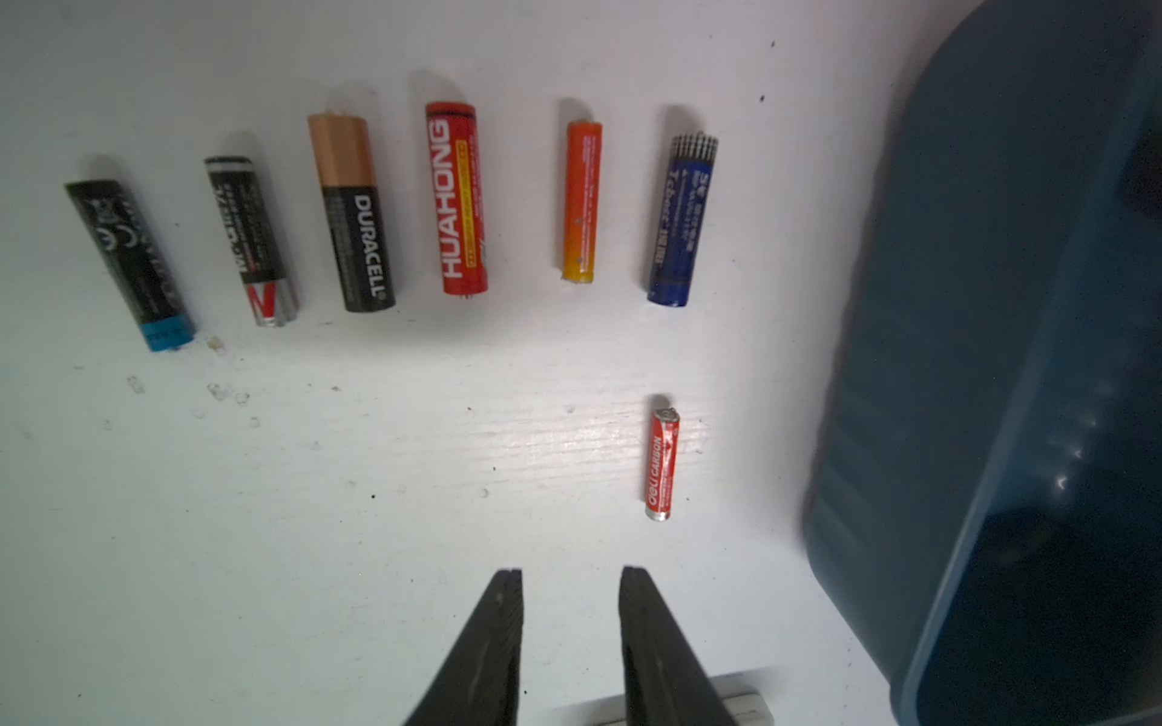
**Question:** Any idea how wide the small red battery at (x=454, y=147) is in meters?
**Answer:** approx. 0.012 meters

